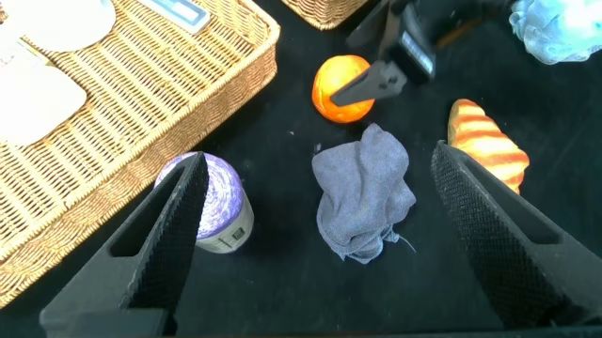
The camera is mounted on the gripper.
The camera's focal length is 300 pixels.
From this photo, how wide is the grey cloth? 0.095 m.
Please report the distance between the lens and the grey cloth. 0.290 m.
